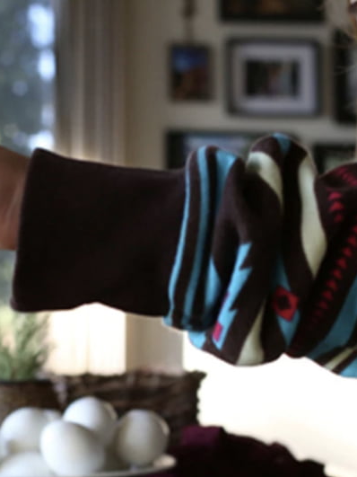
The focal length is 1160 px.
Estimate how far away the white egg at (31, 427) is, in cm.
115.4
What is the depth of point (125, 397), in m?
1.362
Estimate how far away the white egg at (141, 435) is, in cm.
117.3
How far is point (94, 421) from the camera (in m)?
1.172
